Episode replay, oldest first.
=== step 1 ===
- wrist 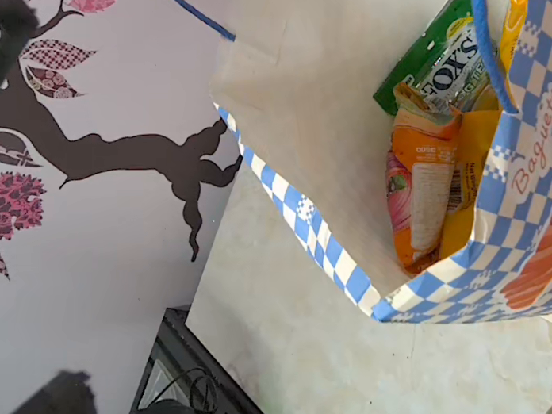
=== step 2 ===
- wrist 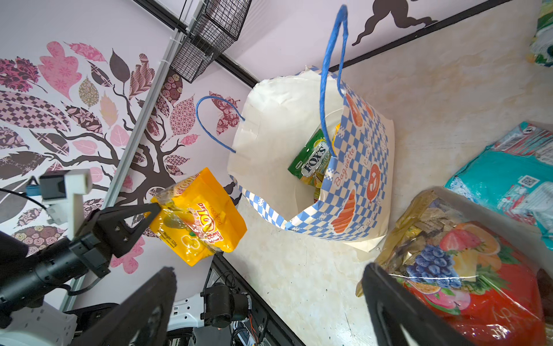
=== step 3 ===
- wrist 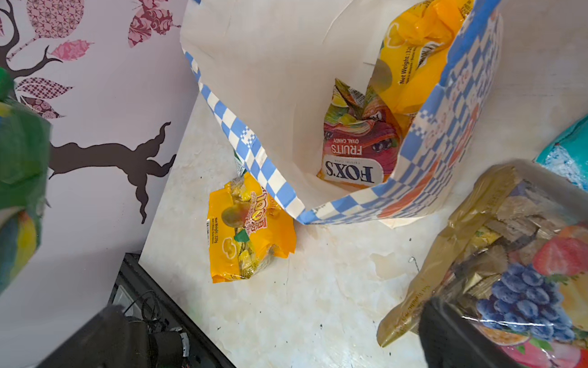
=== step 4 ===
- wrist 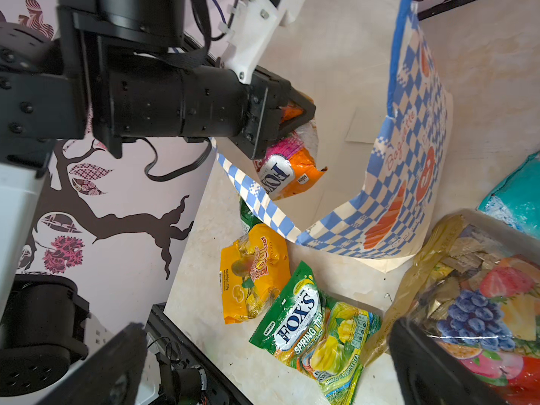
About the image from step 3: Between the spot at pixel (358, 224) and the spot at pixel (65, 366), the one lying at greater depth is the spot at pixel (358, 224).
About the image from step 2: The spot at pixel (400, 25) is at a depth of 0.50 metres.
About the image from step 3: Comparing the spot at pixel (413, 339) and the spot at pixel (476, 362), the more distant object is the spot at pixel (413, 339).
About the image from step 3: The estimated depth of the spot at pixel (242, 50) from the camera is 0.37 metres.
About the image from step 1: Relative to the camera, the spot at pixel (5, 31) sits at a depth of 0.25 metres.
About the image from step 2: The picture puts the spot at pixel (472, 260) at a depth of 0.23 metres.
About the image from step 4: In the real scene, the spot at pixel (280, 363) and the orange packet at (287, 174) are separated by 0.34 metres, point to point.
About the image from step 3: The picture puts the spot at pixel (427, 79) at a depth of 0.30 metres.
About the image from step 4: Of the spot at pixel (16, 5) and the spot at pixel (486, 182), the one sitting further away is the spot at pixel (16, 5).
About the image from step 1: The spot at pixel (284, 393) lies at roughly 0.65 metres from the camera.
